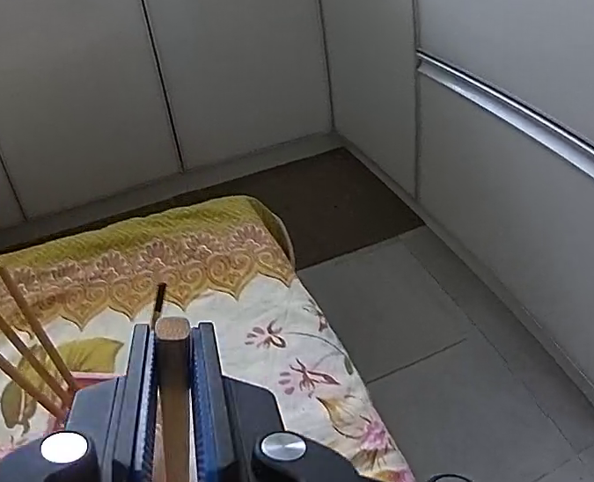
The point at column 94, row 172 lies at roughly 119.2 cm from the camera.
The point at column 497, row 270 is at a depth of 90.5 cm.
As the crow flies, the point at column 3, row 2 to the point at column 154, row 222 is 62.2 cm.
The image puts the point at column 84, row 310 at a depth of 60.5 cm.
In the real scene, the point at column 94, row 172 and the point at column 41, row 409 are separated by 80.6 cm, point to point.
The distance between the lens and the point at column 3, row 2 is 89.6 cm.
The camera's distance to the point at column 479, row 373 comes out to 87.0 cm.
